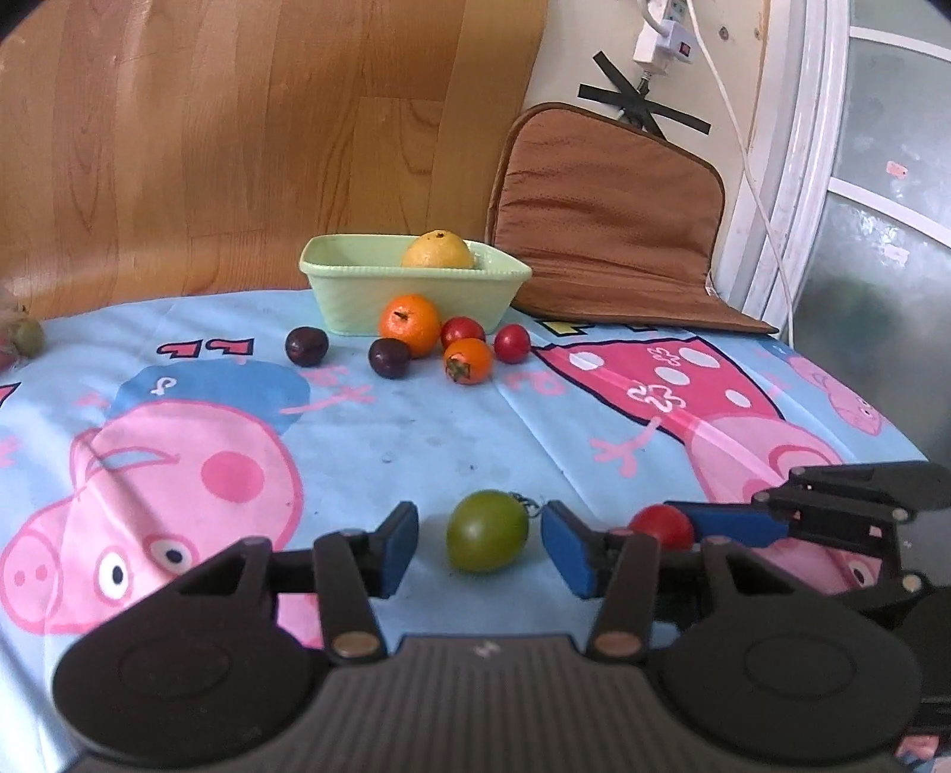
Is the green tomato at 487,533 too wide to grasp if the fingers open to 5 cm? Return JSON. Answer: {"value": false}
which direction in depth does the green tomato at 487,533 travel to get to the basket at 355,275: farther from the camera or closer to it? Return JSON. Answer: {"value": "farther"}
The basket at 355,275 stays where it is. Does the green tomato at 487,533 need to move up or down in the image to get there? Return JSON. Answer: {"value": "up"}
